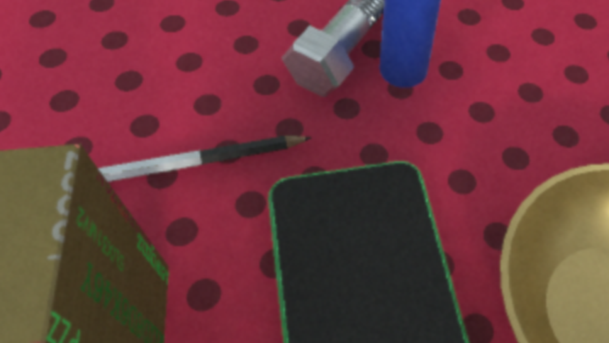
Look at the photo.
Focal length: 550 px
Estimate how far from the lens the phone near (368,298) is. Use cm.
23.4 cm.

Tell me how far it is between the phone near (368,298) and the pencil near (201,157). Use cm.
10.7 cm.

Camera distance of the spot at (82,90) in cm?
31.4 cm.

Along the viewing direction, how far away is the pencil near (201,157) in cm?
27.9 cm.

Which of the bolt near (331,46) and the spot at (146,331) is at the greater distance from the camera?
The bolt near (331,46).

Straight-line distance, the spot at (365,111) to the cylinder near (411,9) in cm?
6.3 cm.

